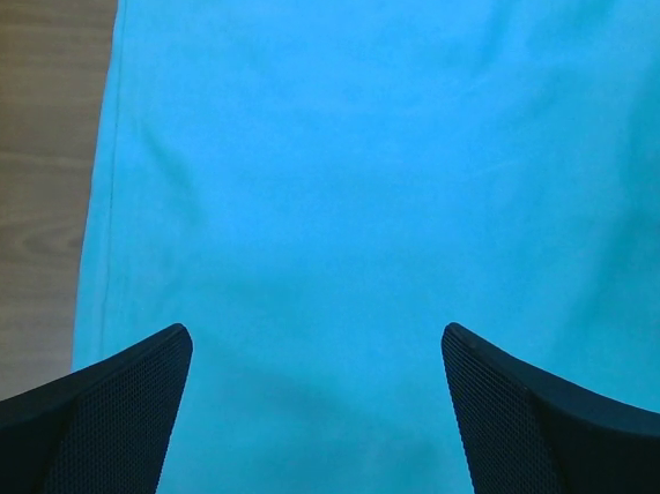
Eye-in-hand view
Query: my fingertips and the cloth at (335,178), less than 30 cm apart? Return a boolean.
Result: True
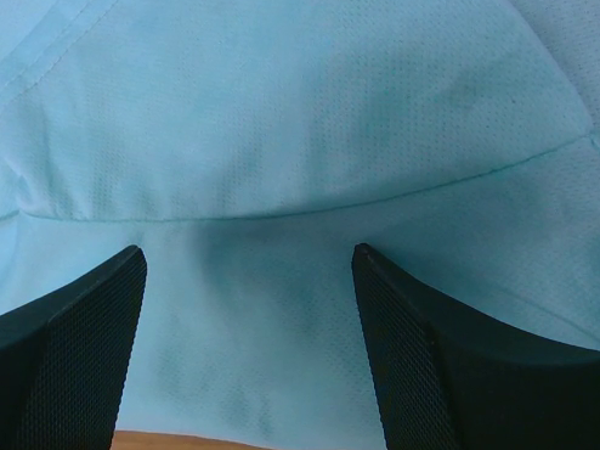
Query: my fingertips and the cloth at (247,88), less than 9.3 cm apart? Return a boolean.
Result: True
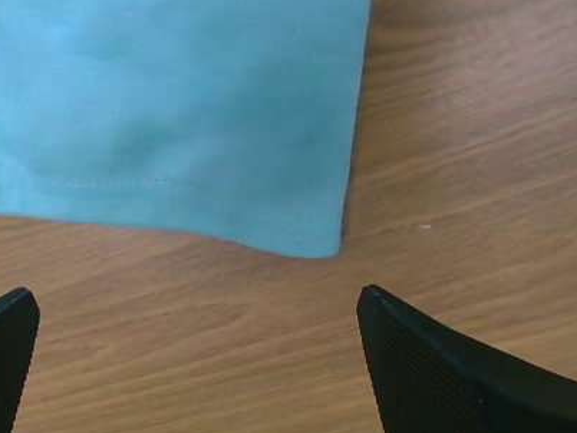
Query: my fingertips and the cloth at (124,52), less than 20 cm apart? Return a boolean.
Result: True
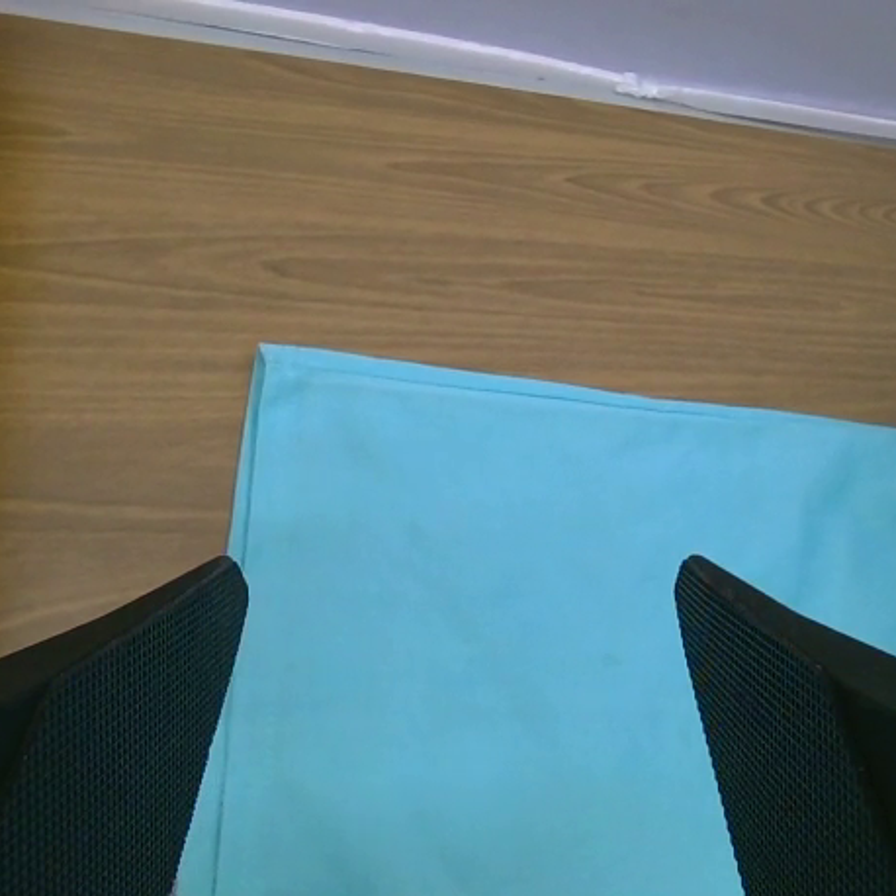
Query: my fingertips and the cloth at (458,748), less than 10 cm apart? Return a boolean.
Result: False
